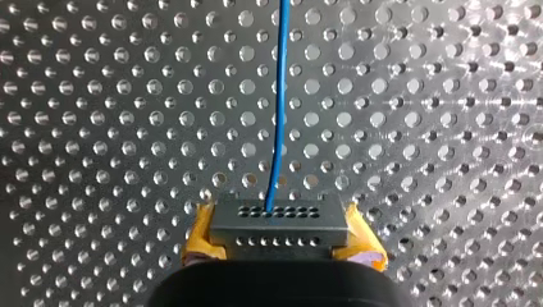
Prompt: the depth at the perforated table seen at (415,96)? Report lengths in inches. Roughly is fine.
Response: roughly 9 in

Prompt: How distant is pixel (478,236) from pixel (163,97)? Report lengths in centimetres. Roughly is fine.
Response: roughly 22 cm

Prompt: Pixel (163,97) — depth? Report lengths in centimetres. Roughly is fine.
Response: roughly 25 cm

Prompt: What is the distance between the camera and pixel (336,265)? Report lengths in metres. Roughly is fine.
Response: roughly 0.08 m

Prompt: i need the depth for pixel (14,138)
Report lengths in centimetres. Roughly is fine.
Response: roughly 26 cm

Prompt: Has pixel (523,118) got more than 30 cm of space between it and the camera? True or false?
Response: false

